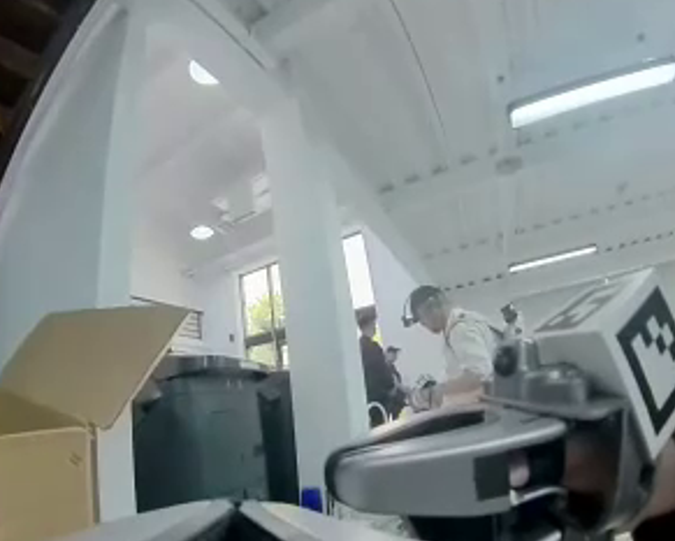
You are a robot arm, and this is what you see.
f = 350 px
So how far is point [485, 470] from point [98, 73], in inches? -> approximately 63.7 in
Can you tell me which is farther away, point [407, 91] or point [374, 251]? -> point [374, 251]
Does point [523, 191] or point [73, 101] sit farther from the camera? -> point [523, 191]
What's the range from the camera to point [98, 73], in inches? -> approximately 43.4 in
